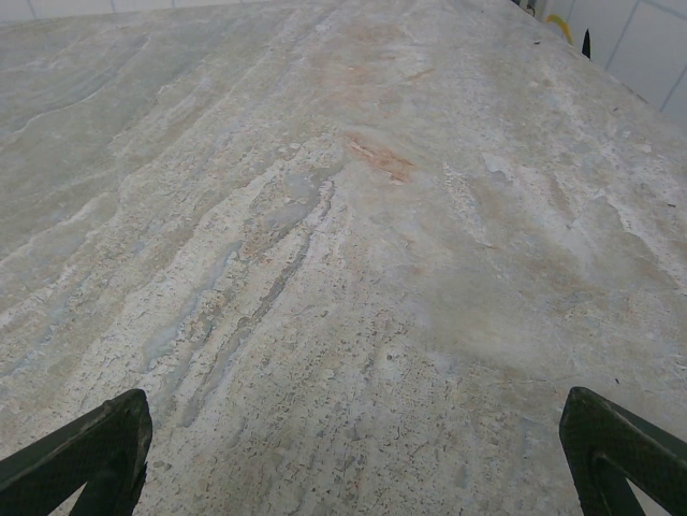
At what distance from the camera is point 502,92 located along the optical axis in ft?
0.910

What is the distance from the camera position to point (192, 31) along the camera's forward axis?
0.371m

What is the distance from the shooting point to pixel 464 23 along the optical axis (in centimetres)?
36.9

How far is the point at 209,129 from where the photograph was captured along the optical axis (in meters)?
0.255

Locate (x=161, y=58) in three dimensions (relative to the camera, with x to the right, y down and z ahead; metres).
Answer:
(-0.148, -0.159, 0.331)

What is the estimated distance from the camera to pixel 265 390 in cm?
13.9

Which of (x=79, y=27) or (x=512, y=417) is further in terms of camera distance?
(x=79, y=27)

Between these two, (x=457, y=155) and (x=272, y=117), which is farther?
(x=272, y=117)

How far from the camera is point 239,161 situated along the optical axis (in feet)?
0.757

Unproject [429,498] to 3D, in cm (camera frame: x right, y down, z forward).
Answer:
(2.3, 6.7, 11.6)

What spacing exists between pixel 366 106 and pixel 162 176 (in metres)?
0.131

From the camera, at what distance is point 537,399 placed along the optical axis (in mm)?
135

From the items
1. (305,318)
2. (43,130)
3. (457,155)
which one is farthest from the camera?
(43,130)

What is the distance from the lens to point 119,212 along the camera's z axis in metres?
0.204

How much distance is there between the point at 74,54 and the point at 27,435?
33.3 cm

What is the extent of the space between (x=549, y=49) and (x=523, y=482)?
0.324 m

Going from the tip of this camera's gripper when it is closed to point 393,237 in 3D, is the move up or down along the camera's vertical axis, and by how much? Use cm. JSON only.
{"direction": "up", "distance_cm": 4.4}

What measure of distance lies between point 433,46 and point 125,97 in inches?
9.20

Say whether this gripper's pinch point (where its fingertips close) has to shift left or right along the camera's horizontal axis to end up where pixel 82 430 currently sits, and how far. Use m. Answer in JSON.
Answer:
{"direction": "left", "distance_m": 0.049}

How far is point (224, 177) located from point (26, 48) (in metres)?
0.281

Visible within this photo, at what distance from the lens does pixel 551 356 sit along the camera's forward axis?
14.5 cm

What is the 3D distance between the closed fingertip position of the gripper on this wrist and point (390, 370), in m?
0.050

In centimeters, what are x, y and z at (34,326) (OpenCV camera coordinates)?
(-12.0, 2.6, 15.9)

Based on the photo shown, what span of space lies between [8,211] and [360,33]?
28.8 centimetres

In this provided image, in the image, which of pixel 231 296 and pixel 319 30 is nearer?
pixel 231 296

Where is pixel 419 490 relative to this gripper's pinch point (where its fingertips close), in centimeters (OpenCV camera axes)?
(1.8, 3.1, 2.3)

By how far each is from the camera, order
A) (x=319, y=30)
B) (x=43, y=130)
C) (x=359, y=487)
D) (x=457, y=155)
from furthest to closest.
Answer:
(x=319, y=30) → (x=43, y=130) → (x=457, y=155) → (x=359, y=487)
